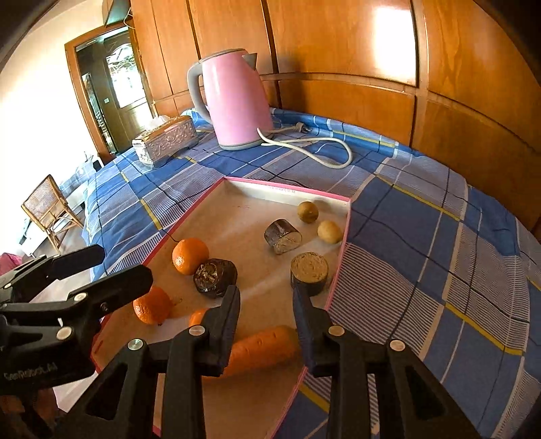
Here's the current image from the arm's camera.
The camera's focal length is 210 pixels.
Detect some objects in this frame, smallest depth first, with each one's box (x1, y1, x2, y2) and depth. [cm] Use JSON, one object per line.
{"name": "orange carrot", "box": [221, 325, 300, 377], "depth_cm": 13.2}
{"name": "orange carrot", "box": [188, 308, 209, 327], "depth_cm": 15.2}
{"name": "dark cut vegetable piece", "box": [290, 252, 328, 296], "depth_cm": 17.5}
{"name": "dark cut vegetable piece", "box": [193, 258, 237, 299], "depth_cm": 18.5}
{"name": "dark cut vegetable piece", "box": [264, 219, 302, 255], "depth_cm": 20.4}
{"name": "white tray", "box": [92, 178, 350, 439], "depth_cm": 27.3}
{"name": "pink electric kettle", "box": [187, 49, 273, 150], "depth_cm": 37.8}
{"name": "silver tissue box", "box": [132, 115, 198, 169], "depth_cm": 45.5}

